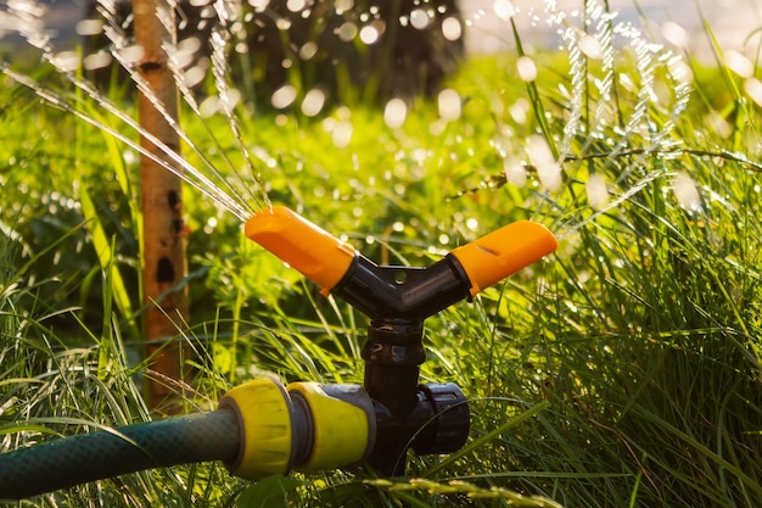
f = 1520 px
more distant of the yellow and green fitting at x=261, y=428 / the spot at pixel x=715, y=301: the spot at pixel x=715, y=301
line length the yellow and green fitting at x=261, y=428 to the spot at pixel x=715, y=301: 22.1 cm
estimated depth of the hose coupling: 55.6 cm
the sprinkler arm distance from lens: 59.2 cm
lens-to-spot at pixel x=433, y=391 distance: 60.4 cm
line length the sprinkler arm at x=397, y=280 to the hose coupling at x=300, y=426: 7.3 cm
the spot at pixel x=231, y=405 depth: 55.9 cm
